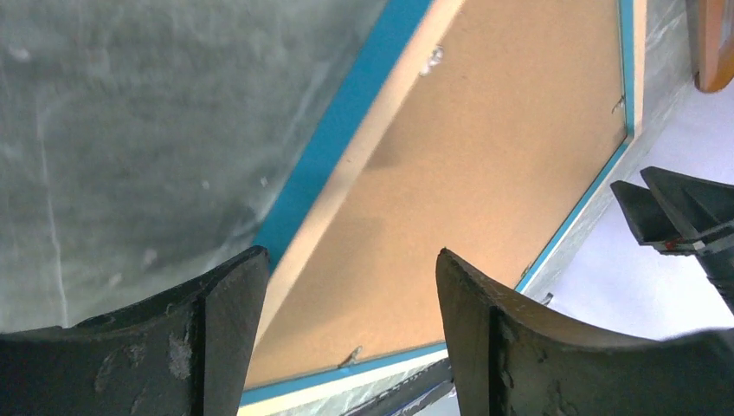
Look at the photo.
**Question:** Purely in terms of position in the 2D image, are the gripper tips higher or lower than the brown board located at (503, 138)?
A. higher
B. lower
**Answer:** B.

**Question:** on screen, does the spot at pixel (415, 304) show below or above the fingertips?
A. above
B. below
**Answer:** B.

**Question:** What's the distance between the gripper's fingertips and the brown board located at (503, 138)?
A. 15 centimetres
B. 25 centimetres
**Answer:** A.

